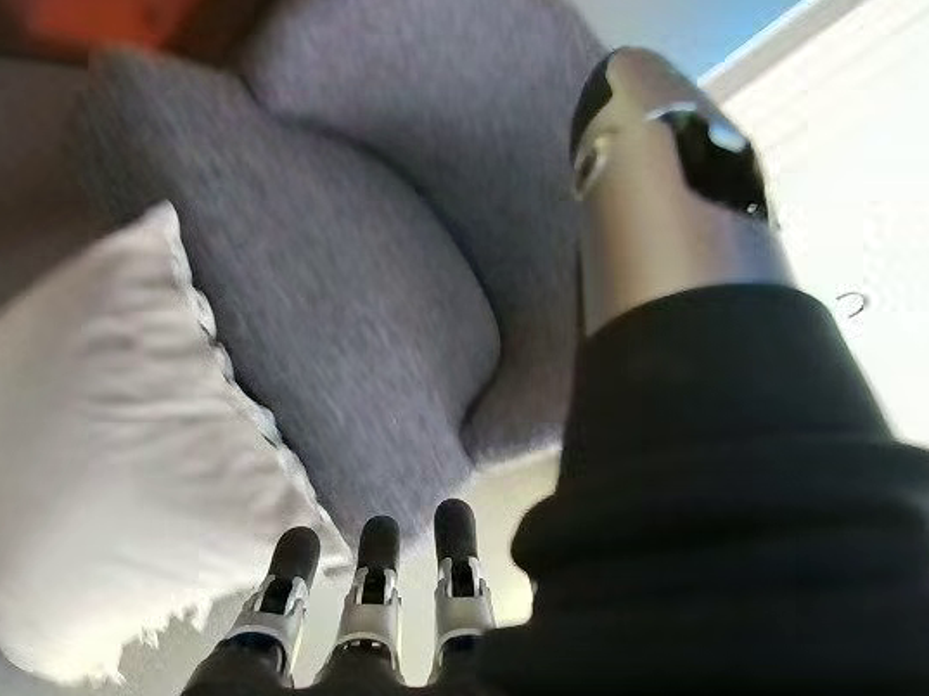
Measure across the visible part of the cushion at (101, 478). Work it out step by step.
Physical size ≈ 34.9 cm
Edges: (10, 301), (174, 620)
Apparent size = √((174 - 10)² + (620 - 301)²) = 359 px
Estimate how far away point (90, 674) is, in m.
0.600
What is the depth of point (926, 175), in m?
1.488
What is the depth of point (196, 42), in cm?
119.3
